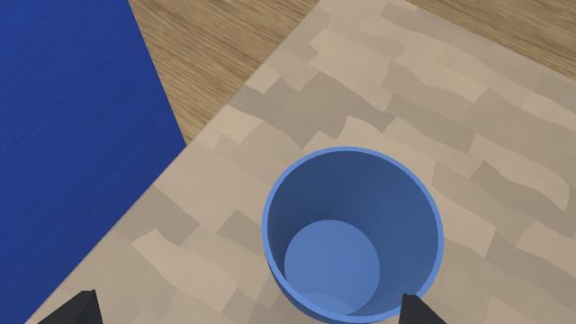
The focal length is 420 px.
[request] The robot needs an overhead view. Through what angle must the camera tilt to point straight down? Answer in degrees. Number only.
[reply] 27
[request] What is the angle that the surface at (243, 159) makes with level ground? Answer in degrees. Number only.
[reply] 0
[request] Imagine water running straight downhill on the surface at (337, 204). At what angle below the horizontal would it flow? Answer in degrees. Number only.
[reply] 81
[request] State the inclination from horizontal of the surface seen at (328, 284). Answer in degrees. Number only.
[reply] 0
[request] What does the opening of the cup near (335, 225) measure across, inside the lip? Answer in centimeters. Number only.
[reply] 6.5
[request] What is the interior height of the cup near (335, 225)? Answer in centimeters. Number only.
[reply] 6.7
